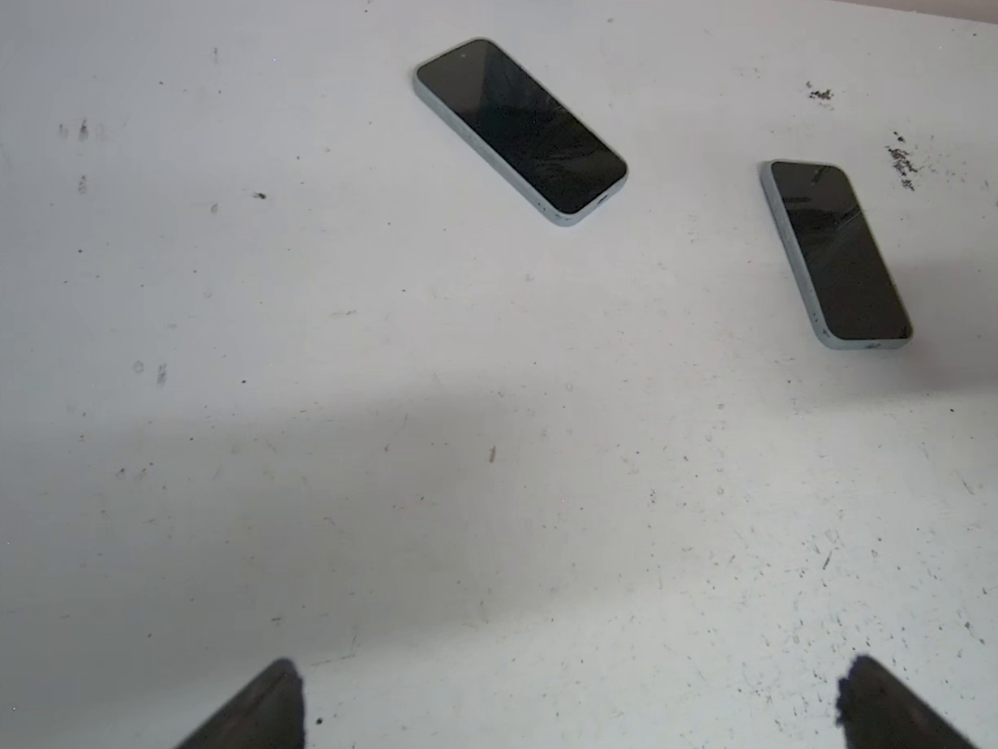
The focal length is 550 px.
distance, fingertips to the black phone at <477, 88>: 367 mm
